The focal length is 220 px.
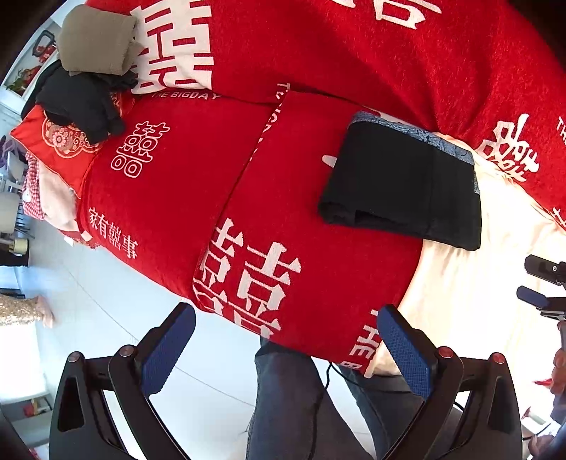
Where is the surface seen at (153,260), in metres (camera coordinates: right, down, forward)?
(-0.286, 0.044, 0.416)

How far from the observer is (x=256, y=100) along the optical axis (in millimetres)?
443

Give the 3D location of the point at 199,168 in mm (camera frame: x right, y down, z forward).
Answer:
(-178, -150, 419)

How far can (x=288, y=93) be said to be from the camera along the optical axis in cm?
41.6

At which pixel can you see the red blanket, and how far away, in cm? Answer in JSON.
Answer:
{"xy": [247, 198], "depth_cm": 39.5}

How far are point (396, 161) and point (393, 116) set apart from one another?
17.2 centimetres

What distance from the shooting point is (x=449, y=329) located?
286mm

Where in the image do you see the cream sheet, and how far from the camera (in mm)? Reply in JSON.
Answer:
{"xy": [470, 283], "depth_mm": 289}

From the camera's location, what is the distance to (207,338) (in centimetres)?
84.2

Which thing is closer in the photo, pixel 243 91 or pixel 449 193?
pixel 449 193

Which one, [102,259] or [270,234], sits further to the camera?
[102,259]

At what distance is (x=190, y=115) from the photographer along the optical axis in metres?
0.451

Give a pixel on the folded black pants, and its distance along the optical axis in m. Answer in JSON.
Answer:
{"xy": [399, 188], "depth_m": 0.286}

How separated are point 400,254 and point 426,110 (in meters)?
0.292

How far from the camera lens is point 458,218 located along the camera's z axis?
261mm

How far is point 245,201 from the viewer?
0.394 metres

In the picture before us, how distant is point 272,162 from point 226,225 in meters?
0.149

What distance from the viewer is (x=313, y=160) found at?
1.259 ft

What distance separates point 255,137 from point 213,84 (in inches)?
7.49

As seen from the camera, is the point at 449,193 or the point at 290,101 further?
the point at 290,101

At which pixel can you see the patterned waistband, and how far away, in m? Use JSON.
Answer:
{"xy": [417, 132], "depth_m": 0.291}
